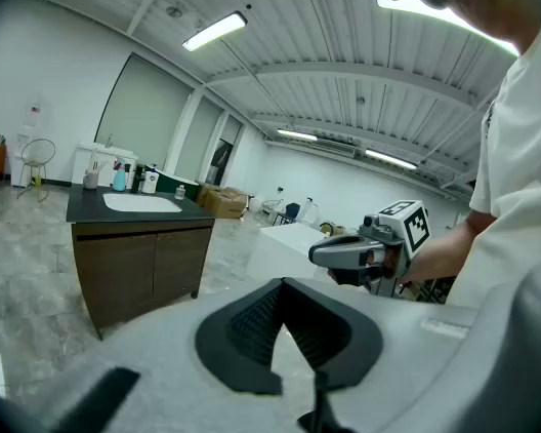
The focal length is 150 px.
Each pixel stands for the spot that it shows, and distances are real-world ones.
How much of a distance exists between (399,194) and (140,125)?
21.852 ft

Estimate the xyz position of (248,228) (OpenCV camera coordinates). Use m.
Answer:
(-0.502, 0.271, 3.509)

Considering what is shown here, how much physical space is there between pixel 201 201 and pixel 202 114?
221.3cm

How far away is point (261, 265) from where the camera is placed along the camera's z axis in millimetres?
1779

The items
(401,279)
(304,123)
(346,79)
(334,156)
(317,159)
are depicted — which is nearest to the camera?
(401,279)

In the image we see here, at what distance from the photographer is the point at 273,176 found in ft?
18.422

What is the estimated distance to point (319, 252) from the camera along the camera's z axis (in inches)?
8.74

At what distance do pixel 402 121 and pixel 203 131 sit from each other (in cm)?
438.7

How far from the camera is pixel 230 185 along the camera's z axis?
4.906 meters

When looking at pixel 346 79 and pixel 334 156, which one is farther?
pixel 334 156

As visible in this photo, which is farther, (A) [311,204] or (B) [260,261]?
(A) [311,204]

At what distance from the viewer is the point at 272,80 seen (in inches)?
89.78

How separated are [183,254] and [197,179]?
3.631 m

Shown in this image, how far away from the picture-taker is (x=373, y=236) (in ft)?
0.718

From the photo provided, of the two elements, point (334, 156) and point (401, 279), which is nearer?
point (401, 279)

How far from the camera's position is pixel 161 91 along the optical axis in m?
2.235

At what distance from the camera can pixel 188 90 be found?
8.782 feet

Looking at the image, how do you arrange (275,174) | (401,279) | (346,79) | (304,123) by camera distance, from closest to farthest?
(401,279) → (346,79) → (304,123) → (275,174)

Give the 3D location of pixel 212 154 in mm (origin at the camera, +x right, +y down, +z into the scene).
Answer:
(-1588, -1674, 3879)

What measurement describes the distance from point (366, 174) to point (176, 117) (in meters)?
5.339

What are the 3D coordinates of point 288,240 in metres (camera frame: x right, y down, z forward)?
(0.208, 0.283, 1.787)

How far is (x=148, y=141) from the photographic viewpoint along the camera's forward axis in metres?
2.531

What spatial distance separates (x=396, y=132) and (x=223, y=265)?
3.809 m
